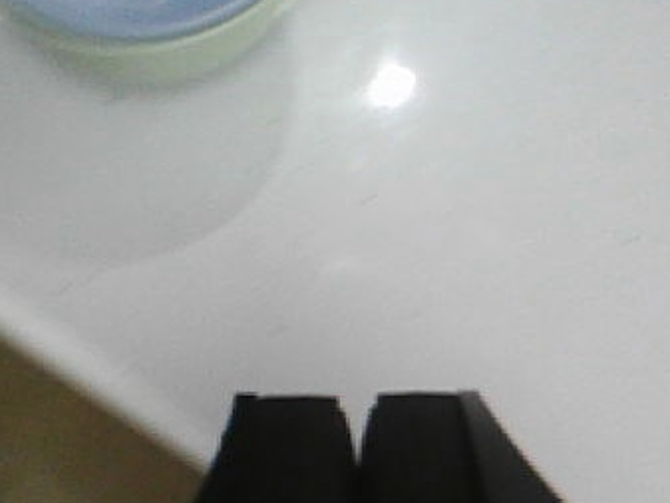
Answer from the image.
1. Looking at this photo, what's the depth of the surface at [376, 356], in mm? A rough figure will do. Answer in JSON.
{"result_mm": 361}
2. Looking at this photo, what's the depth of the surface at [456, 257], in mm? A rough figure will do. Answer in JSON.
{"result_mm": 378}
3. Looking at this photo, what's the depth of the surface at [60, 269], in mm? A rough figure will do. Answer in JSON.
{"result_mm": 371}
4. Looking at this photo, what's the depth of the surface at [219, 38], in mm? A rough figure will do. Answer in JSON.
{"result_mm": 349}
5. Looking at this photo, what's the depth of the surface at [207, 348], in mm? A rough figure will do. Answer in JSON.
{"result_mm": 361}
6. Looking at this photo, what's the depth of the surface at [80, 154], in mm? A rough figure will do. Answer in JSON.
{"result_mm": 391}
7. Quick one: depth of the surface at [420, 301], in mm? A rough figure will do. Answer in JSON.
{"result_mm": 370}
